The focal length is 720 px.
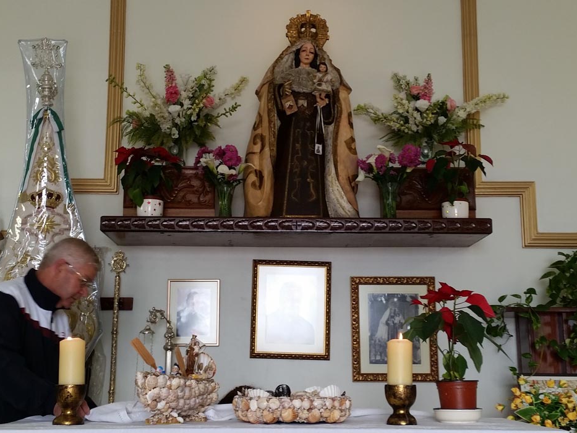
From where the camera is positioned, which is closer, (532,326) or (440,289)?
(440,289)

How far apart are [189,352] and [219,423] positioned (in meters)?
0.29

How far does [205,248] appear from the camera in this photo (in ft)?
13.5

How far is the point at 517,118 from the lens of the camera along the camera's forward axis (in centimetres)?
429

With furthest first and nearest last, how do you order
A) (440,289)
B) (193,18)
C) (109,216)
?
(193,18) → (109,216) → (440,289)

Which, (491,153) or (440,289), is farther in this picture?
(491,153)

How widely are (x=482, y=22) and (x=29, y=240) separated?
2.93 metres

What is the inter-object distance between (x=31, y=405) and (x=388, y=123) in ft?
8.23

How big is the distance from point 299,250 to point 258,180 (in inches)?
18.9

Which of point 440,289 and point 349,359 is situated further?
point 349,359

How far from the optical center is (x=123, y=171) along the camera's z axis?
4126 millimetres

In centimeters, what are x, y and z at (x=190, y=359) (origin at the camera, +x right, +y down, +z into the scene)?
(-32, 47, 235)

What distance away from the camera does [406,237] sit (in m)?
3.82

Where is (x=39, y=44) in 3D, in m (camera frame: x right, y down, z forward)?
(-1.36, -0.93, 3.89)

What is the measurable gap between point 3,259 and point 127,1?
181 centimetres

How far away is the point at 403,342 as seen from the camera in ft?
7.12

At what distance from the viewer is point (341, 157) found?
402 cm

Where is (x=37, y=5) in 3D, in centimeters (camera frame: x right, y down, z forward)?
(-155, -131, 442)

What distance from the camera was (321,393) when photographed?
2.25 metres

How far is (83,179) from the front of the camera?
4176 millimetres

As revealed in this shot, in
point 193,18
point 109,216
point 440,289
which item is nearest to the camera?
point 440,289

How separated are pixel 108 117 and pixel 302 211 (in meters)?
1.34

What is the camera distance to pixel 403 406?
2.14 meters
